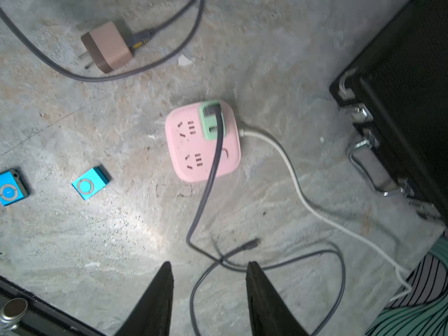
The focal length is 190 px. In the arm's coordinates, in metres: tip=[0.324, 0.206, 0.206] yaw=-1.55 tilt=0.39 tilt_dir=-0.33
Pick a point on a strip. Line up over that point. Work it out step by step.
Strip: pixel (174, 148)
Spot straight below the gripper: (189, 187)
Gap right in the image ~ -0.022 m
Gap up in the image ~ 0.057 m
Image right, in the arm's axes = (cos(yaw), sin(yaw)) = (cos(-1.55), sin(-1.55)) = (0.021, -1.000)
Image up, in the arm's axes = (-sin(yaw), cos(yaw)) = (1.000, 0.021)
Move = gap right * image right + gap up * image up = -0.022 * (0.021, -1.000) + 0.057 * (1.000, 0.021) = (0.057, 0.023) m
New position = tip + move = (0.324, 0.206) + (0.057, 0.023) = (0.381, 0.229) m
Length of the move = sqrt(0.057**2 + 0.023**2) = 0.061 m
Already lined up (within 0.02 m)? 0.061 >= 0.02, so no
